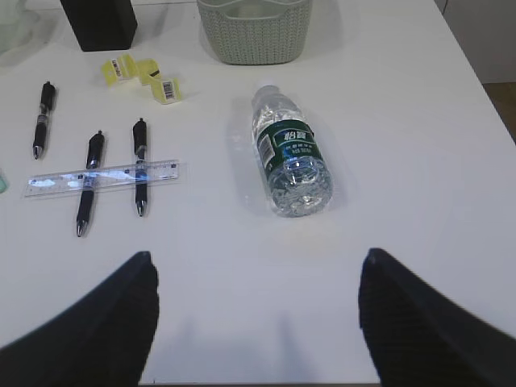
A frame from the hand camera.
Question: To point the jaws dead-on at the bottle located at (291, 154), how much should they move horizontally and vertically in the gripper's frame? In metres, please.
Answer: 0.038 to the right, 0.059 down

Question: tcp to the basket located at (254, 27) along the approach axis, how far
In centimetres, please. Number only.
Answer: 43.1

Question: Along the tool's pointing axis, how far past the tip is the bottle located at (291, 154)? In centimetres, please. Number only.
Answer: 24.5

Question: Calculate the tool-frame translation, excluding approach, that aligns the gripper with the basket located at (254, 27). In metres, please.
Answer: 0.007 to the right, 0.039 up

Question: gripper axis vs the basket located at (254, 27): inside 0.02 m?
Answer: No.

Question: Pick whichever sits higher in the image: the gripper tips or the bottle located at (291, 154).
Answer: The bottle located at (291, 154).

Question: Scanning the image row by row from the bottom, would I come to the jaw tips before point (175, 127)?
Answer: Yes.

